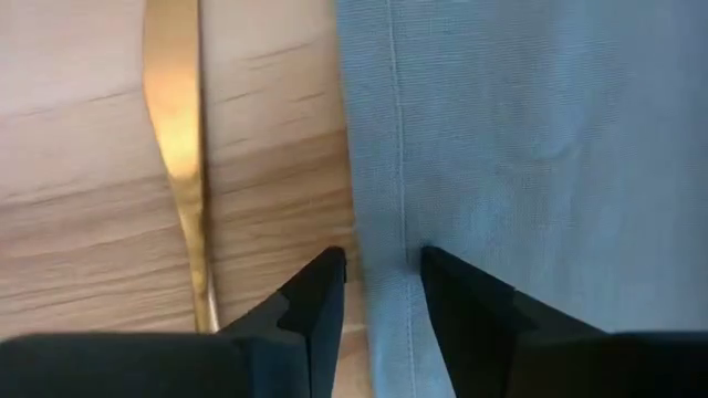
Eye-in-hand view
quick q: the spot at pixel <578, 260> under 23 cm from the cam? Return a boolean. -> true
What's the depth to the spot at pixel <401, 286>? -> 10.8 cm
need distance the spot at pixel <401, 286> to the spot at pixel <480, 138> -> 4.9 cm
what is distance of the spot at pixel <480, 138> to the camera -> 9.9 cm
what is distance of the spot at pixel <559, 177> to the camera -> 10.4 cm
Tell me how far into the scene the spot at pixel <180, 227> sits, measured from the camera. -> 9.4 cm
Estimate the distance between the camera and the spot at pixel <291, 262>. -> 10.1 cm
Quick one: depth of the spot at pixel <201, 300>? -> 9.9 cm
